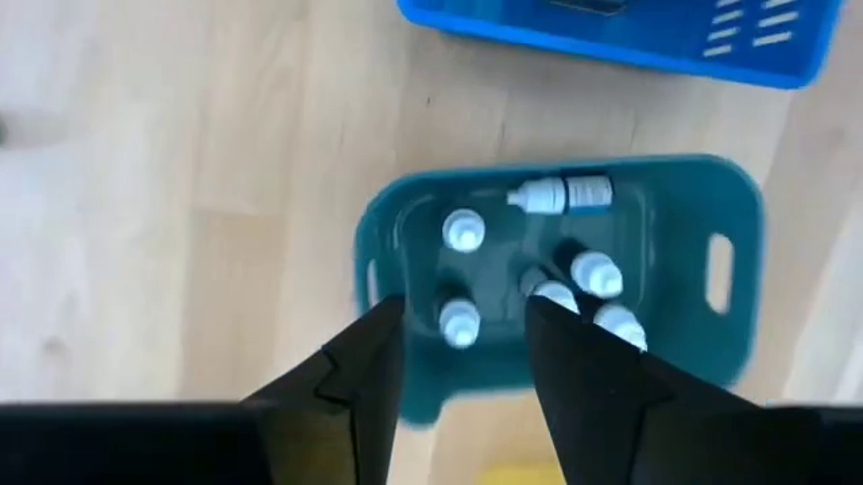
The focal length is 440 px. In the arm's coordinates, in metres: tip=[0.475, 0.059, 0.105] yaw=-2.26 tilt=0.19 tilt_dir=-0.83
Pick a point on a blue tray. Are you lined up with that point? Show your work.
Blue tray: pixel (608, 33)
Going straight down, the gripper lands at: (444, 239)
Gap right in the picture ~ 0.076 m
Gap up in the picture ~ 0.099 m
Picture right, in the arm's axes = (cos(yaw), sin(yaw)) = (cos(-2.26), sin(-2.26)) = (-0.636, -0.772)
Picture up, in the arm's axes = (-sin(yaw), cos(yaw)) = (0.772, -0.636)
Move = gap right * picture right + gap up * picture up = 0.076 * (-0.636, -0.772) + 0.099 * (0.772, -0.636) = (0.028, -0.122) m
New position = tip + move = (0.475, 0.059) + (0.028, -0.122) = (0.503, -0.063) m
Distance to move = sqrt(0.028**2 + (-0.122)**2) = 0.125 m
Lined up (within 0.02 m)? 0.125 >= 0.02, so no
